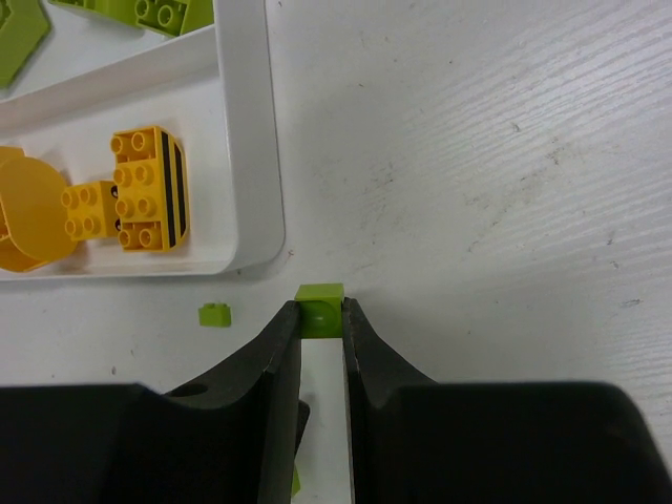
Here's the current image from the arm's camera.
If a detector's box slid from the small lime green lego at 320,299 onto the yellow lego at 150,177 by mistake, did it slide left or right? Answer in JSON.
Answer: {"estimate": "left"}
If I tell a helper to swap the yellow lego at 150,177 with the small lime green lego at 320,299, in which direction would they carry the yellow lego at 150,177 across the image, right or left? Answer in JSON.
Answer: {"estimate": "right"}
Would an on-camera flash light the small lime green lego at 320,299 less strongly than the yellow lego at 150,177? Answer in JSON.
Answer: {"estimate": "no"}
